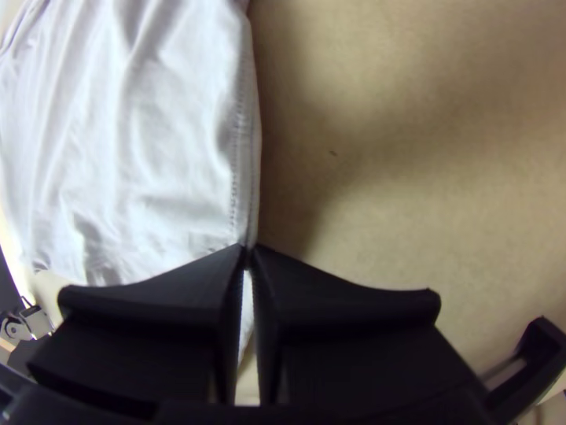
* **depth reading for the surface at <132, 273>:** 18.3 cm
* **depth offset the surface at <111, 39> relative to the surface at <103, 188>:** -3.8 cm
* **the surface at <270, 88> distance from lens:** 11.9 cm
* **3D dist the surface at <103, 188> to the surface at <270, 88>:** 15.0 cm
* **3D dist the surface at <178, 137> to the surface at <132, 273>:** 11.8 cm
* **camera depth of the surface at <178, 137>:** 13.4 cm
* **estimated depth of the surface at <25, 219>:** 27.8 cm
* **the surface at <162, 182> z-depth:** 14.4 cm
